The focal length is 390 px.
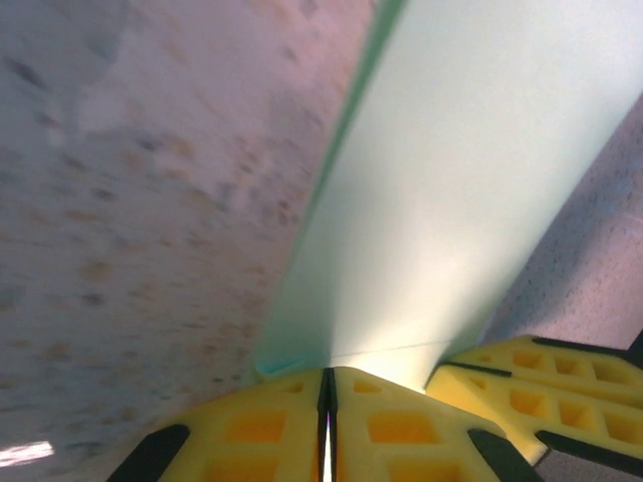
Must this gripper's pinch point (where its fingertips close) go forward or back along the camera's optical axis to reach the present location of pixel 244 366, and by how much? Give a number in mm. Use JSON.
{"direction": "back", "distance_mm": 17}

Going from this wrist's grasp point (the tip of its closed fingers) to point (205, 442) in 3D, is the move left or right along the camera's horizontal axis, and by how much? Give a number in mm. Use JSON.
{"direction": "left", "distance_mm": 19}

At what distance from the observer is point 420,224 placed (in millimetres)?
89

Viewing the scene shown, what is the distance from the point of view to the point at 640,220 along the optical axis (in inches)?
8.47

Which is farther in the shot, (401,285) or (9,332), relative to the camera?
(401,285)

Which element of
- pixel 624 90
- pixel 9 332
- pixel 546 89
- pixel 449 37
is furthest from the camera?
pixel 624 90

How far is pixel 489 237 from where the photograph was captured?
0.372ft

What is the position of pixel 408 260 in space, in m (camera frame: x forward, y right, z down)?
(0.093, 0.021, 0.005)

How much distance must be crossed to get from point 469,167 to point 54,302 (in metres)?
0.084

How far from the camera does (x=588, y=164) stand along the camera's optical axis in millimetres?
133

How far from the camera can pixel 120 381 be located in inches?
2.38

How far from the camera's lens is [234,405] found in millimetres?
70

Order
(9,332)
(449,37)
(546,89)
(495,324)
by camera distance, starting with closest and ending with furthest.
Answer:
(9,332) < (449,37) < (546,89) < (495,324)

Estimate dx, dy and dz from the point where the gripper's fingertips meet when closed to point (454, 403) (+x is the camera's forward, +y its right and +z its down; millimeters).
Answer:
(31, 41, 18)

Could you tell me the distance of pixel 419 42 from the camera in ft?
0.213

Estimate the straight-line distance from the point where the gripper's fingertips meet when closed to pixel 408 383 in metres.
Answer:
0.044

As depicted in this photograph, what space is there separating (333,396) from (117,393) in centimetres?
3.8

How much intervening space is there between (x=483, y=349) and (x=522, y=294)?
0.101 feet

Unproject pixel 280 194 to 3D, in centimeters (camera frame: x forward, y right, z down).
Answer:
(6.3, -0.6, -0.7)

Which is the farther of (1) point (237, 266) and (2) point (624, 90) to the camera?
(2) point (624, 90)

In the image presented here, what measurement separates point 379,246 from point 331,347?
0.087 feet

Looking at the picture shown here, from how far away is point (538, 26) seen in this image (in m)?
0.081

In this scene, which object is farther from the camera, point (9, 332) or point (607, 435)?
point (607, 435)

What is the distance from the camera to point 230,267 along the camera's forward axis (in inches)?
2.49

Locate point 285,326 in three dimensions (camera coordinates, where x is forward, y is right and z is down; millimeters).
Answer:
(78, -7, 17)

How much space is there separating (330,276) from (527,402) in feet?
0.273

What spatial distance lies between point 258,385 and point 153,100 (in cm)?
5.6
